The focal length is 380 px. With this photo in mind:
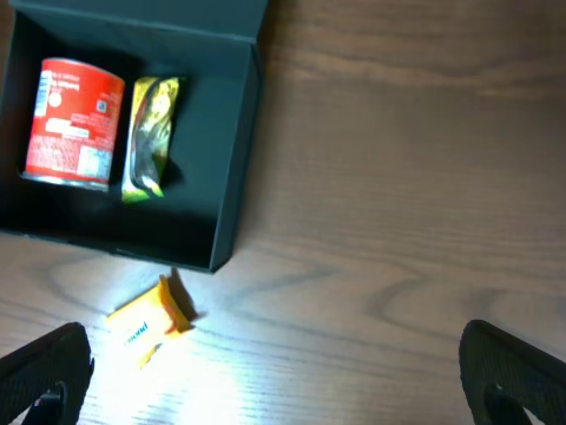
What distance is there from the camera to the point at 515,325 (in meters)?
0.36

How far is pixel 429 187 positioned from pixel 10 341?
0.44 meters

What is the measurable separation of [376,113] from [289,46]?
105 millimetres

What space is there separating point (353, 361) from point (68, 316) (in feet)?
0.93

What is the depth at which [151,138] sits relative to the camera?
0.34 metres

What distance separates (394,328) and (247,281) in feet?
0.48

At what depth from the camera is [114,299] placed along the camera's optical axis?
1.224ft

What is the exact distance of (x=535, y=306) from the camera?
0.36 meters

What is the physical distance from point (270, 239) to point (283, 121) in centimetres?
11.4

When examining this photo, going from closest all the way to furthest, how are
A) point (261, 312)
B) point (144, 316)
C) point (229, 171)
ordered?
point (229, 171) → point (144, 316) → point (261, 312)

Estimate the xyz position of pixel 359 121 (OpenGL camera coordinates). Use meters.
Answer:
(0.072, 0.087, -0.366)

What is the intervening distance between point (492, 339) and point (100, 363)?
0.39 metres

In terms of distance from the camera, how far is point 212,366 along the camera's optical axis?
1.220 feet

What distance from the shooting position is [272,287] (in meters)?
0.37

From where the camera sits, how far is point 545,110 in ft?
1.19

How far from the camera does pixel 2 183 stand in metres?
0.31

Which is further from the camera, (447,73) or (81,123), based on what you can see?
(447,73)

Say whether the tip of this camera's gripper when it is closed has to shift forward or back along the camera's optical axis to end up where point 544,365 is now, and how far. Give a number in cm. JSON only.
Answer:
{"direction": "back", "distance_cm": 2.4}

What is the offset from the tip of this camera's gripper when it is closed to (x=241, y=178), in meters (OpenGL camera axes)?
(-0.034, 0.065, -0.252)

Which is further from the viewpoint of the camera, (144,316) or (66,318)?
(66,318)

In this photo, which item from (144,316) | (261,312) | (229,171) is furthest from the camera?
(261,312)

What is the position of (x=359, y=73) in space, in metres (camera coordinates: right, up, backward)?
(0.072, 0.132, -0.365)

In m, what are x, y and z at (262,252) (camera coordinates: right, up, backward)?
(-0.020, -0.038, -0.369)

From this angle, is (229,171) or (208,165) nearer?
(229,171)

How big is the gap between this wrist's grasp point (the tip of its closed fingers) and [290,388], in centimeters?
30.8

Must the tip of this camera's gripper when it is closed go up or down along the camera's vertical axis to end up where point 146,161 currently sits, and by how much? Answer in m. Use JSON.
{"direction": "up", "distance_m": 0.081}

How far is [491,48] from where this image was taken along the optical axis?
362 millimetres
